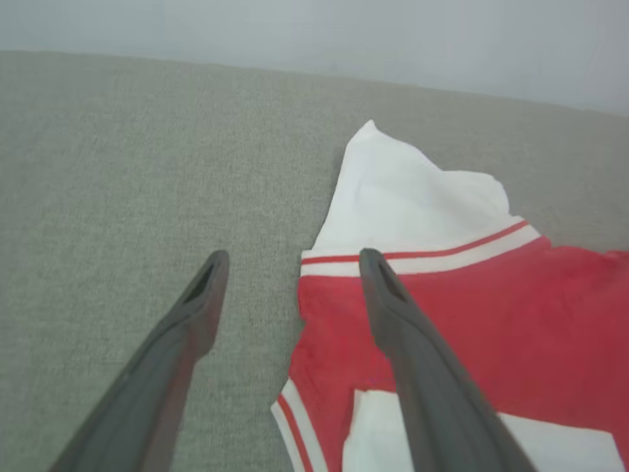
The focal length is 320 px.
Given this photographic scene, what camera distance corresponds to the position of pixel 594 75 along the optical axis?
520 millimetres

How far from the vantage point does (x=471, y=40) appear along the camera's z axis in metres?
0.460

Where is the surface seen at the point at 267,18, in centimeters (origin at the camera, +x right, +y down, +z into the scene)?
(-6.0, -27.6, 40.6)

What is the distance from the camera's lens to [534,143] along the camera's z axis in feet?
1.013

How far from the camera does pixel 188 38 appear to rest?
0.413 metres

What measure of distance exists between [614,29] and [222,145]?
58.4cm

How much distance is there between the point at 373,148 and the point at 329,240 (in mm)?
82

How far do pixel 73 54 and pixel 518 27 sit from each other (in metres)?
0.535

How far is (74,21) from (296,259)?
446mm

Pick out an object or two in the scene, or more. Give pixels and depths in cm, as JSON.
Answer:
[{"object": "garment", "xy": [527, 328], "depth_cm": 19.1}, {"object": "grey cushion", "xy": [69, 197], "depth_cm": 18.4}]

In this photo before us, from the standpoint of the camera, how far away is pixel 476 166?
268mm

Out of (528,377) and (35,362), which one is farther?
(528,377)

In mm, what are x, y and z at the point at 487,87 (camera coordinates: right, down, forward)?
(270, -233, 522)

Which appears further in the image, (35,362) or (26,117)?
(26,117)

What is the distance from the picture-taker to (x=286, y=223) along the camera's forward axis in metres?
0.201

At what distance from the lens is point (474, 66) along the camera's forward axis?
1.615 feet

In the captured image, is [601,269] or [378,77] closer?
[601,269]

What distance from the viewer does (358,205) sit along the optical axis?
216 millimetres
